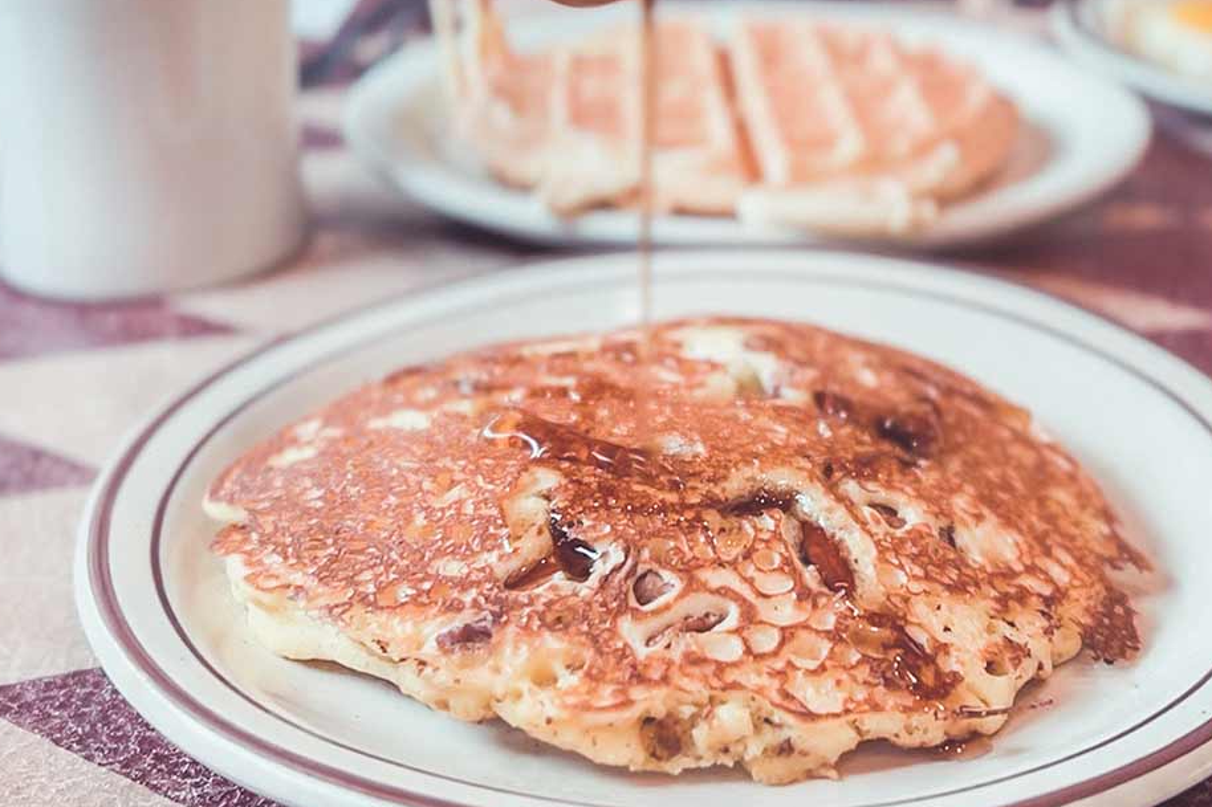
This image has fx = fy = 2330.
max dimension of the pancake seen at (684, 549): 7.3 inches
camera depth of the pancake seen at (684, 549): 17.6 inches
